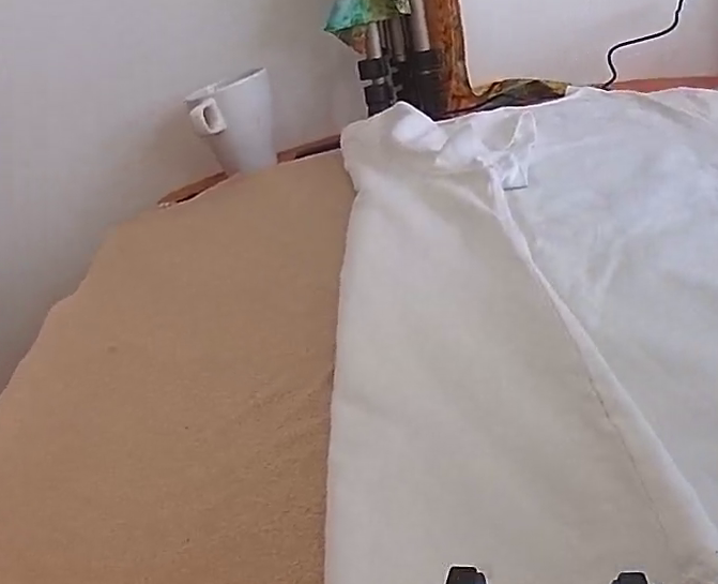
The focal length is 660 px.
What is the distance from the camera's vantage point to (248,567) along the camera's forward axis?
21.0 cm

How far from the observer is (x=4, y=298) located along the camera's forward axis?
0.797 metres

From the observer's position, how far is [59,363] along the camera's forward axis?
0.406 m

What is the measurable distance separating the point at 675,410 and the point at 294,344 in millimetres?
184

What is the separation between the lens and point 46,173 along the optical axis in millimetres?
718

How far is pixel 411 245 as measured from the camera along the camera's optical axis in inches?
14.54

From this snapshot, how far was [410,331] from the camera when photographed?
0.296 metres

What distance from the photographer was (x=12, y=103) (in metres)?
0.675

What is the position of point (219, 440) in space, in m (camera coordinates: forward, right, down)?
(0.277, -0.062, 0.061)

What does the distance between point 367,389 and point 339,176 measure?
0.293 metres

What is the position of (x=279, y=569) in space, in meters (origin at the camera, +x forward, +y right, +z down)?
(0.205, -0.030, 0.089)

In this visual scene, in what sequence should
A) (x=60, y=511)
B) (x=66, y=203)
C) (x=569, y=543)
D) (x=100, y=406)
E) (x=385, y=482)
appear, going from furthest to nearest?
1. (x=66, y=203)
2. (x=100, y=406)
3. (x=60, y=511)
4. (x=385, y=482)
5. (x=569, y=543)

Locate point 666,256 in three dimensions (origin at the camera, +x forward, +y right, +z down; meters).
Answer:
(0.295, 0.147, -0.021)

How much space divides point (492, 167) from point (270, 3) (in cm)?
35.5

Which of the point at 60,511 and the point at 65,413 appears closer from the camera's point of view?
the point at 60,511

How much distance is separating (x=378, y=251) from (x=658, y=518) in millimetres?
233

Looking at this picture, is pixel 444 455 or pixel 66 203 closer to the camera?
pixel 444 455

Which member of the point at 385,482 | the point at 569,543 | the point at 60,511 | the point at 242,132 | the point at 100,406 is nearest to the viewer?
the point at 569,543

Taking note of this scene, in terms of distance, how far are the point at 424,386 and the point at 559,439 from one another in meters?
0.064

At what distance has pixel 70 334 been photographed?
17.29 inches

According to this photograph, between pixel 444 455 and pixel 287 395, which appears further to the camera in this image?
pixel 287 395

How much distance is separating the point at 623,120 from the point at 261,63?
368 millimetres

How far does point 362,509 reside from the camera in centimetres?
21.3
